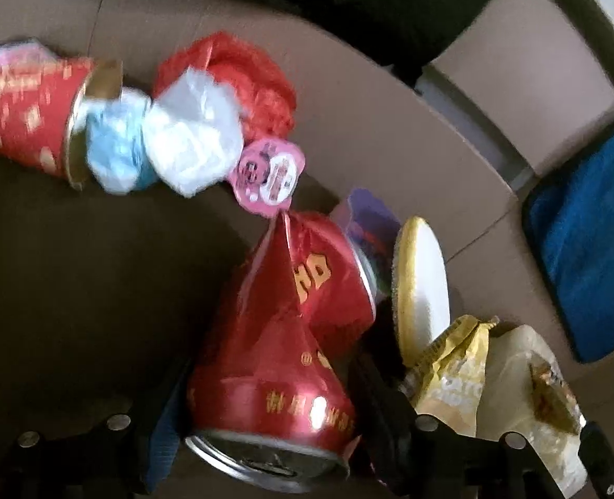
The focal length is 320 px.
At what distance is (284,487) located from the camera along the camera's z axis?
84 mm

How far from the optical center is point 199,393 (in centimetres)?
7.9

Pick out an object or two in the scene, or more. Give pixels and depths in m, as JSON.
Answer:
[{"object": "red paper cup", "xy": [25, 118], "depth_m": 0.096}, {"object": "purple wrapper", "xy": [362, 225], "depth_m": 0.213}, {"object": "pink lid", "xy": [268, 176], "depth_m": 0.202}, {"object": "crushed red can", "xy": [286, 340], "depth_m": 0.086}, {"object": "round yellow-rimmed plate", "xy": [422, 283], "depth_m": 0.177}, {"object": "red plastic bag", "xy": [250, 74], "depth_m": 0.200}]

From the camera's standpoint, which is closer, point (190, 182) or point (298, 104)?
point (190, 182)

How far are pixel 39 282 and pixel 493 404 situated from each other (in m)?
0.347

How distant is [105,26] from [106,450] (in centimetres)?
34.2

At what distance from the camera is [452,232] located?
0.293m

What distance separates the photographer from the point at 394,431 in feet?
0.234

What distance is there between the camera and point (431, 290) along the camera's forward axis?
0.637ft

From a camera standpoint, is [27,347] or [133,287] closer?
[27,347]

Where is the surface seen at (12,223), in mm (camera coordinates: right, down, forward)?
(-140, -16, 106)

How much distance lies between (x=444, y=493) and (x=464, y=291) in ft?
1.054

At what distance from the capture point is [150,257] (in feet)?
0.476

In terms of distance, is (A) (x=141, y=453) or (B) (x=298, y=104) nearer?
(A) (x=141, y=453)

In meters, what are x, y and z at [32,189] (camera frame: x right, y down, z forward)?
(-0.143, -0.036, 0.122)

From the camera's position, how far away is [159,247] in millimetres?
151

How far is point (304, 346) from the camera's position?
3.38 inches

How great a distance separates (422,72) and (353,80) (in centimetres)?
6.0
